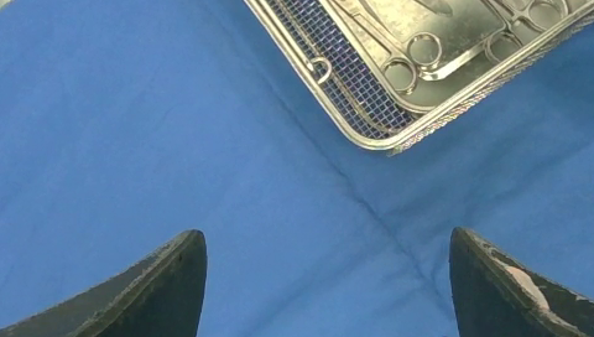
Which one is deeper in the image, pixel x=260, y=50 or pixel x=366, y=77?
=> Pixel x=260, y=50.
